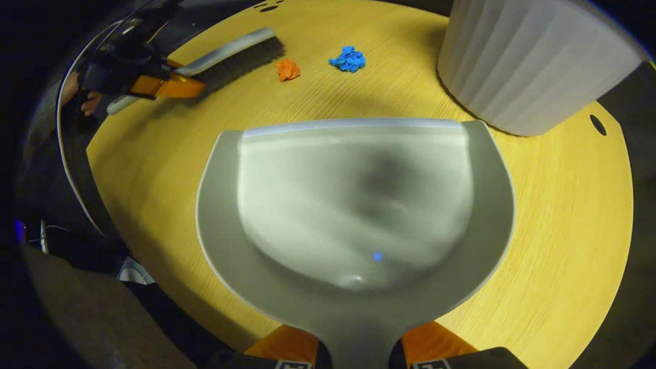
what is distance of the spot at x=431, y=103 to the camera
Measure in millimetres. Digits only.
237
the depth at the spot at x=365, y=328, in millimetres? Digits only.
98
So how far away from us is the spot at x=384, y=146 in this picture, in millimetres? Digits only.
170
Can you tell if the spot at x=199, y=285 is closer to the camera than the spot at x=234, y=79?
Yes
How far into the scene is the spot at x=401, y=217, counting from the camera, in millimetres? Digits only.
156
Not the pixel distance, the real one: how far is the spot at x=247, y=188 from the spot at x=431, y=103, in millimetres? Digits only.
224
